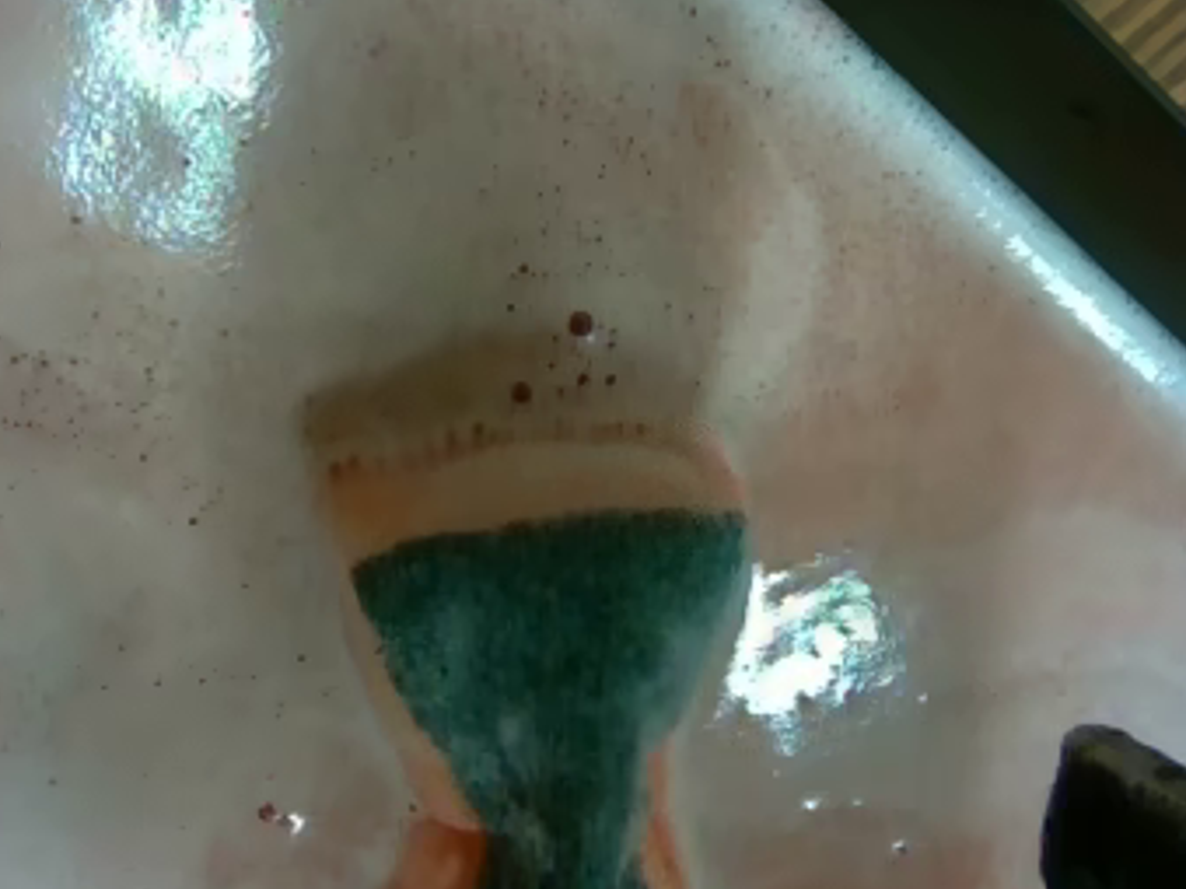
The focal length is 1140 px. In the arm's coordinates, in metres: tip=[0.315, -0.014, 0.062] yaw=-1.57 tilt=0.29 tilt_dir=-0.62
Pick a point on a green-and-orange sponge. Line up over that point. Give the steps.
Green-and-orange sponge: pixel (544, 617)
Spot straight below the gripper: (450, 637)
Gap right in the picture ≈ 0.010 m
Gap up in the picture ≈ 0.002 m
Picture right, in the arm's axes = (cos(yaw), sin(yaw)) = (cos(-1.57), sin(-1.57)) = (0.001, -1.000)
Picture up, in the arm's axes = (-sin(yaw), cos(yaw)) = (1.000, 0.001)
Move = gap right × picture right + gap up × picture up = 0.010 × (0.001, -1.000) + 0.002 × (1.000, 0.001) = (0.002, -0.010) m
New position = tip + move = (0.315, -0.014) + (0.002, -0.010) = (0.317, -0.024) m
Length of the move = √(0.002² + (-0.010)²) = 0.010 m
Lined up to begin with (within 0.02 m)? 0.010 < 0.02, so yes
